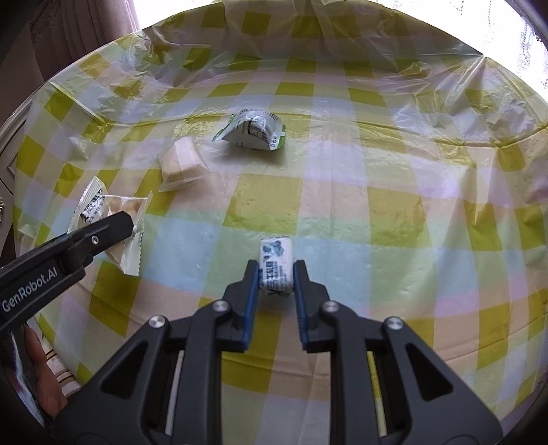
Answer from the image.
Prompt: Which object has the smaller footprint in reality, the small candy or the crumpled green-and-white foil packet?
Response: The small candy

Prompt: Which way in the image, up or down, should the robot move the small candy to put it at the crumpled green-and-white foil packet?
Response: Up

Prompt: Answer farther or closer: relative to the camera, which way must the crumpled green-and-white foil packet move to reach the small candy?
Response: Closer

